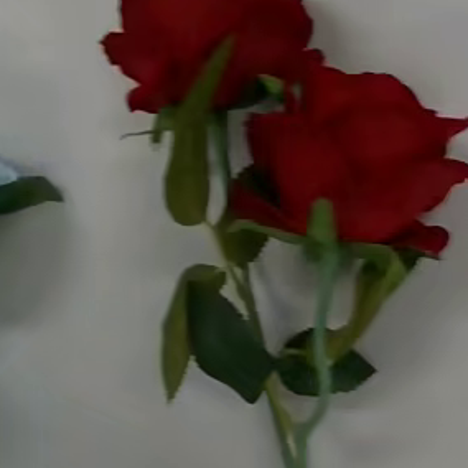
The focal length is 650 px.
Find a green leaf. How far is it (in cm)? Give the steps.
Position in the image: (221, 341)
Edges: (188, 300), (261, 392)
Size in the image = √((261 − 188)² + (392 − 300)²) = 117 px
Physical size ≈ 4.7 cm
Distance = focal length × physical size ÷ size in the image = 650 × 4.7 ÷ 117 = 26.1 cm
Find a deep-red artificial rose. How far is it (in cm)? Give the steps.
Position in the image: (175, 12)
Edges: (120, 30), (311, 21)
Size in the image = √((311 − 120)² + (30 − 21)²) = 191 px
Physical size ≈ 7.6 cm
Distance = focal length × physical size ÷ size in the image = 650 × 7.6 ÷ 191 = 25.9 cm
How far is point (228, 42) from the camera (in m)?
0.223
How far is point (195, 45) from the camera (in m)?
0.244
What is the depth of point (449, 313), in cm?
28.2
